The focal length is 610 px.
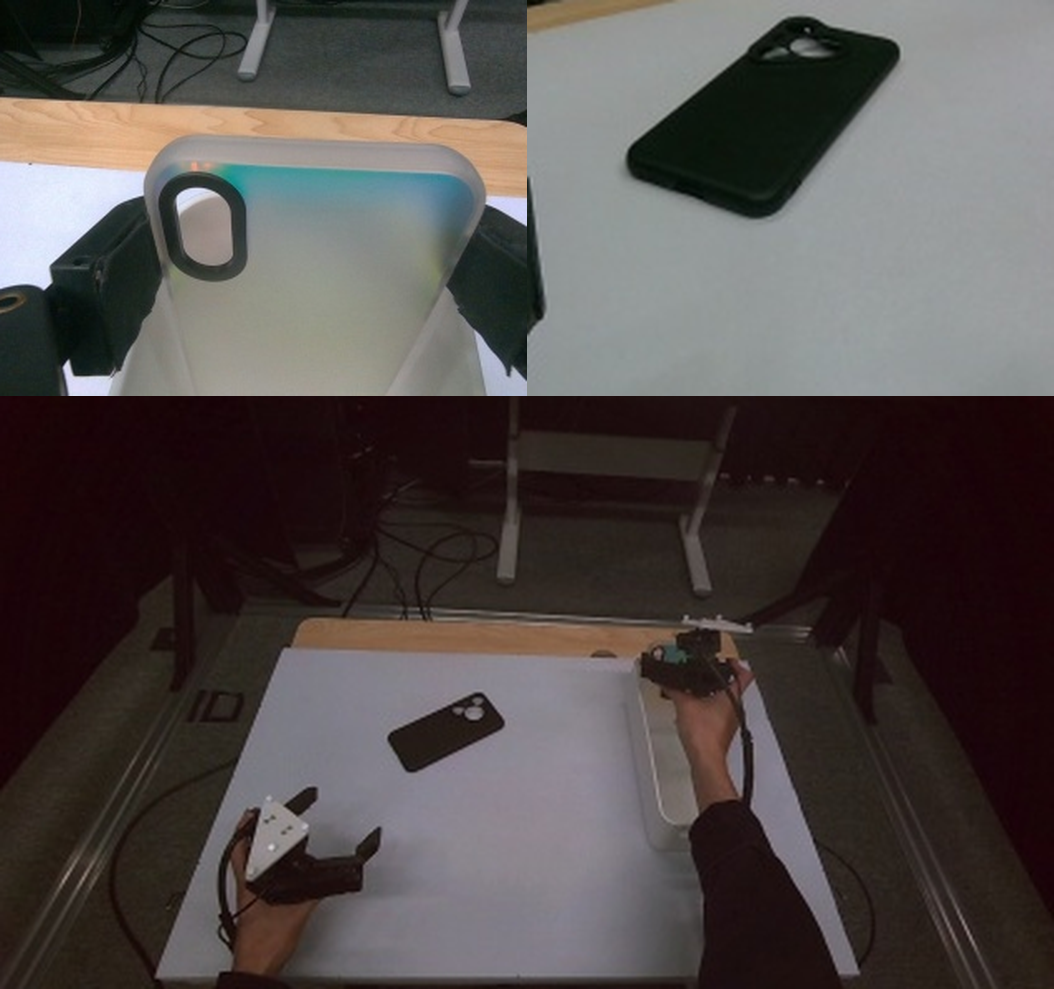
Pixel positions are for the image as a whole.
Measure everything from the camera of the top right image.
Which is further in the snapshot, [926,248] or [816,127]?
[816,127]

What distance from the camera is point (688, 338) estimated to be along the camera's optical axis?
0.668 feet

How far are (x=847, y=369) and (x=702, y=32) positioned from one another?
0.259 meters

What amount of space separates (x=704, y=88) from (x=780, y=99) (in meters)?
0.041

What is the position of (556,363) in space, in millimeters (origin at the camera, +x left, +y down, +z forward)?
(75, 53, 195)

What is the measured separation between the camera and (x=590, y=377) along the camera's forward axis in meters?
0.192

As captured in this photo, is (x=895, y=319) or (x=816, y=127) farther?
(x=816, y=127)

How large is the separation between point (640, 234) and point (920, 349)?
0.115 meters

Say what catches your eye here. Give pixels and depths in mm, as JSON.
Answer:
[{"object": "black phone case", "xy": [766, 113], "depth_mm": 292}]

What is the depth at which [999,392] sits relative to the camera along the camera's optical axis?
188 millimetres

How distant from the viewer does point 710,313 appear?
0.212m

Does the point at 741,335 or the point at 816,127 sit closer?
the point at 741,335

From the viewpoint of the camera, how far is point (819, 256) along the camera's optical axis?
0.761 feet

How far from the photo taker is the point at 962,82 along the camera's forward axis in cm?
33.2

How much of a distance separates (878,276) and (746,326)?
52mm

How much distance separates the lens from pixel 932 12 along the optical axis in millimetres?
404

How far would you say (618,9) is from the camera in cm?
46.3

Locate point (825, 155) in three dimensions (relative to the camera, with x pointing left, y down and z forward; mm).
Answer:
(-16, -20, 281)
